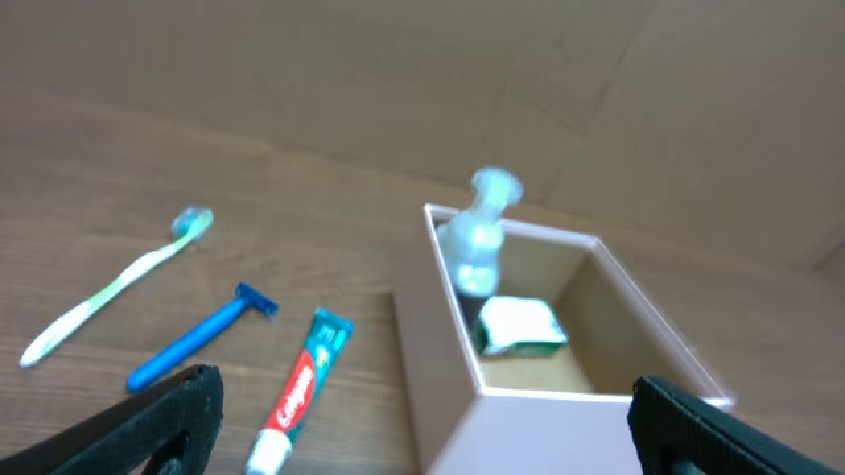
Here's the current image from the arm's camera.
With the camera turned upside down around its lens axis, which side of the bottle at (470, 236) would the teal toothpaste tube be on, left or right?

Right

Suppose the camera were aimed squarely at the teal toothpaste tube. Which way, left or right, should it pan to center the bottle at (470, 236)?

Right

